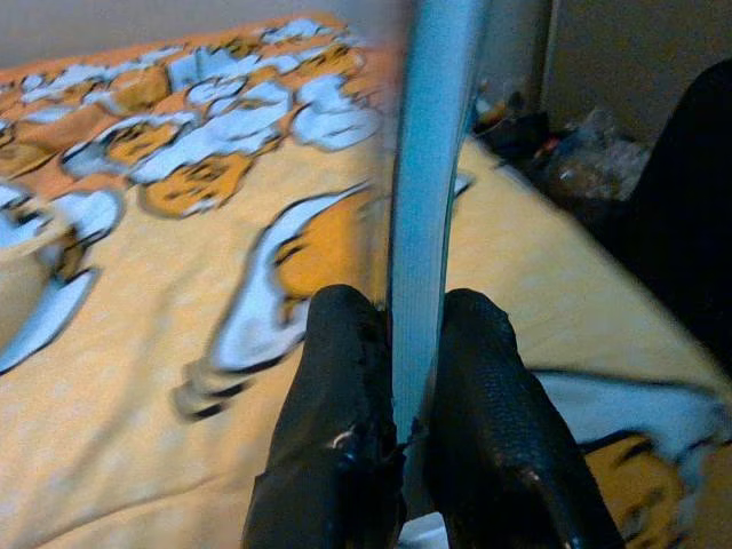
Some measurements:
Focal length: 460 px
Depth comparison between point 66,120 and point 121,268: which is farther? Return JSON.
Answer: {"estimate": "point 66,120"}
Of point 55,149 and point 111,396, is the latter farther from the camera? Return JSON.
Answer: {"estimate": false}
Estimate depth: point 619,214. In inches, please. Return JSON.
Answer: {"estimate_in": 36.2}
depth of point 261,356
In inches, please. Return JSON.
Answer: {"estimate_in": 12.1}
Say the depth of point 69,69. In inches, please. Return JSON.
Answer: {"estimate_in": 41.1}
